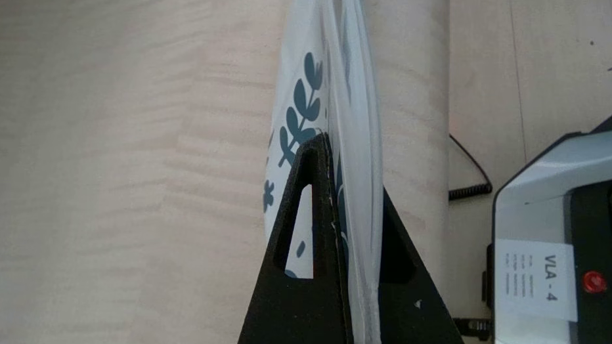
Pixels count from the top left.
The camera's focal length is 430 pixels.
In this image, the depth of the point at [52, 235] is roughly 23 cm.
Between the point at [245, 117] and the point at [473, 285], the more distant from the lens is the point at [473, 285].
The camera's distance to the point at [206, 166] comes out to 22 cm.
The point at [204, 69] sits 24 cm from the camera.
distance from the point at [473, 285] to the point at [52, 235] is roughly 75 cm
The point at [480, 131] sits 94 cm from the camera.
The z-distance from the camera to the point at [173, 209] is 21 cm.
